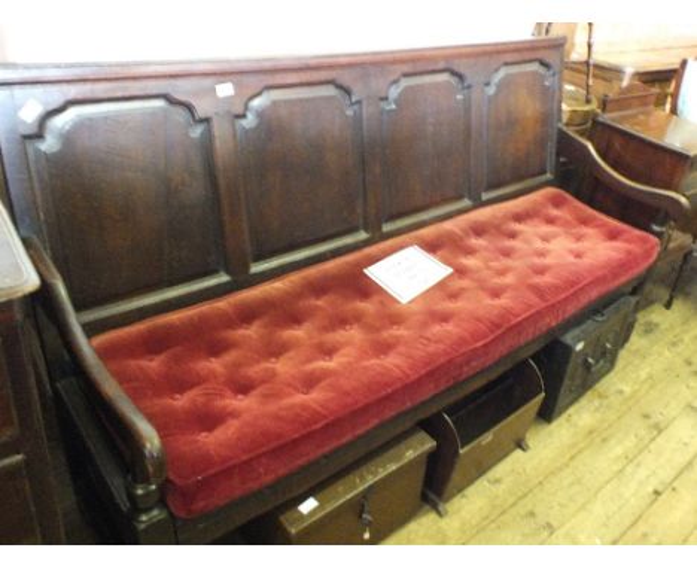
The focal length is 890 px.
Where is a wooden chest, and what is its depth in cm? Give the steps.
Location: (353, 501)
Opposite edges: (252, 542), (434, 447)
Span in pixels = sqrt((434 - 252)^2 + (542 - 447)^2) = 205 px
Actual span ≈ 47.2 cm
Depth = focal length * actual span / span in pixels = 890 * 47.2 / 205 = 204.9 cm
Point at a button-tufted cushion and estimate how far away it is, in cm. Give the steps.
Location: (356, 340)
Opposite edges: (151, 420), (642, 233)
Span in pixels = sqrt((642 - 151)^2 + (420 - 233)^2) = 525 px
Actual span ≈ 124.1 cm
Depth = focal length * actual span / span in pixels = 890 * 124.1 / 525 = 210.4 cm
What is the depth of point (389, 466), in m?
2.057
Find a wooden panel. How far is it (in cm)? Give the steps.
Location: (125, 197)
Opposite edges: (97, 103), (154, 288)
Span in pixels = sqrt((154 - 97)^2 + (288 - 103)^2) = 194 px
Actual span ≈ 44.5 cm
Depth = focal length * actual span / span in pixels = 890 * 44.5 / 194 = 204.1 cm
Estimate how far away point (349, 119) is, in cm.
236.9
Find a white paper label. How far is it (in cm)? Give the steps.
Location: (408, 273)
Opposite edges: (368, 276), (450, 268)
Span in pixels = sqrt((450 - 368)^2 + (276 - 268)^2) = 82 px
Actual span ≈ 22.1 cm
Depth = focal length * actual span / span in pixels = 890 * 22.1 / 82 = 239.9 cm
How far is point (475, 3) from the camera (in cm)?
279.0
